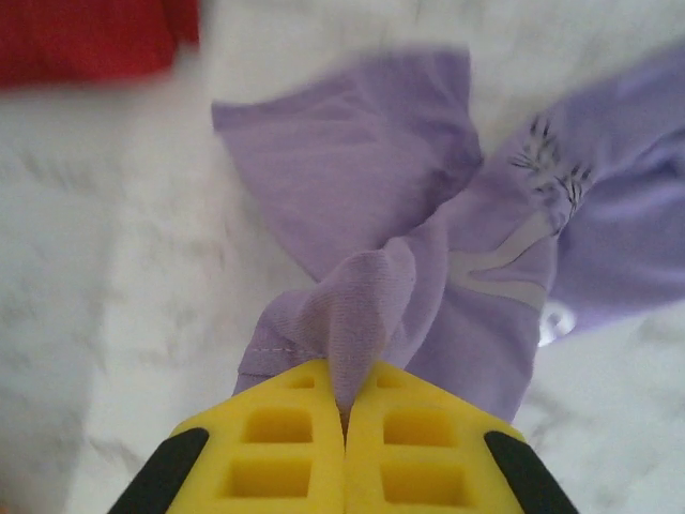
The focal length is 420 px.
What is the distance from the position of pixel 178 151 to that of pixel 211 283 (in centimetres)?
8.6

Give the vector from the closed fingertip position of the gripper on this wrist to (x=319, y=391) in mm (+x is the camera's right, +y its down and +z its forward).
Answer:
(-5, -4, -17)

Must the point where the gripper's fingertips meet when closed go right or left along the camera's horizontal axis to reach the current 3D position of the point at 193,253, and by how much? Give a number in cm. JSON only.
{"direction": "left", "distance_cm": 9.1}

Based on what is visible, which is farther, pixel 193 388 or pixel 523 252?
pixel 193 388

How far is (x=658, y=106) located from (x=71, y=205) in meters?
0.372

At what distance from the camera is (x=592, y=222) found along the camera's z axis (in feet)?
0.828

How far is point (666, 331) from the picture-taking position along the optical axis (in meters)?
0.252

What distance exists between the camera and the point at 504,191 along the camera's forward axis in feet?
0.770

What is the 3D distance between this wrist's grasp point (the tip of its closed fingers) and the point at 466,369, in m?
0.141

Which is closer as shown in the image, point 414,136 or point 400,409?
point 400,409

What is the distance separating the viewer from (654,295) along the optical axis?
24.5 cm

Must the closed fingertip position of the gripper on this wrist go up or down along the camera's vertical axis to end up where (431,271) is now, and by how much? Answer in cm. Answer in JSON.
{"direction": "up", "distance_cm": 2.2}

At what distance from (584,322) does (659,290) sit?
0.049m

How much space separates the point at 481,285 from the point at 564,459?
120mm

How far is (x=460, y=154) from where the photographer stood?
25.7 cm

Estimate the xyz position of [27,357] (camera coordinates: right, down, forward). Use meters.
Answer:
(-0.187, 0.061, 0.247)

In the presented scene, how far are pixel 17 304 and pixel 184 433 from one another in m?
0.253

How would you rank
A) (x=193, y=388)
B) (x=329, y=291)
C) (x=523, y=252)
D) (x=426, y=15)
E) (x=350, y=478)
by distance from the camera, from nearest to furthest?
1. (x=350, y=478)
2. (x=329, y=291)
3. (x=523, y=252)
4. (x=193, y=388)
5. (x=426, y=15)

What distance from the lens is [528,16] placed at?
277 mm

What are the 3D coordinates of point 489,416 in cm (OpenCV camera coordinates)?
(2.5, 2.7, 6.9)

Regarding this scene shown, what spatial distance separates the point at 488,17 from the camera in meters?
0.277

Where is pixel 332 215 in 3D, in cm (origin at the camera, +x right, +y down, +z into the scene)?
(-0.5, -2.3, 24.7)

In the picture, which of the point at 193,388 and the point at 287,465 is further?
the point at 193,388

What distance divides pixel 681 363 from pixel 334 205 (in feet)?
0.754

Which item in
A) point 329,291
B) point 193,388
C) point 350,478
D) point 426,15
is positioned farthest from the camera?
point 426,15

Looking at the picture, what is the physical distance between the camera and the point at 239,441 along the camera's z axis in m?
0.063

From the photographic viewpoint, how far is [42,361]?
9.70 inches
